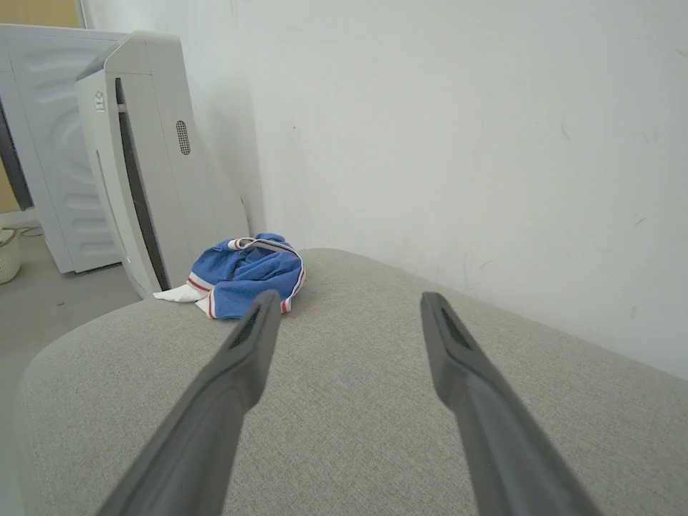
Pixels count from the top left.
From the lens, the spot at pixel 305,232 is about 102.5 centimetres away.
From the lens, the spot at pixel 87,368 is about 38.4 centimetres away.
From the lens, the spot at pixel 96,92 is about 84.6 centimetres away.
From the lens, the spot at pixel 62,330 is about 111.9 centimetres away.
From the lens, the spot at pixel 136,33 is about 79.7 centimetres away.
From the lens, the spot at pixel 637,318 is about 47.5 centimetres away.
